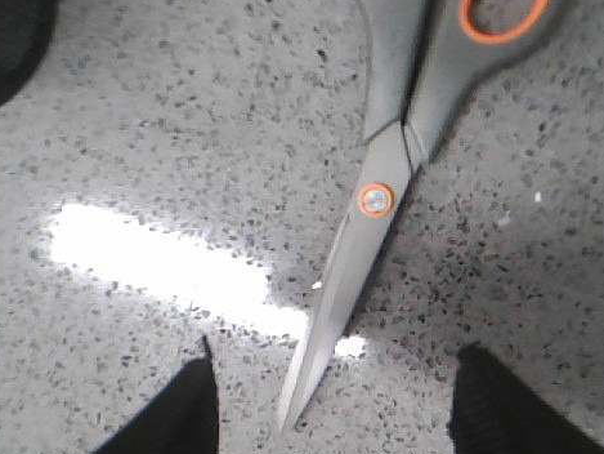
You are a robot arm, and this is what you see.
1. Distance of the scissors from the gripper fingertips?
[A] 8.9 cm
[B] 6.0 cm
A
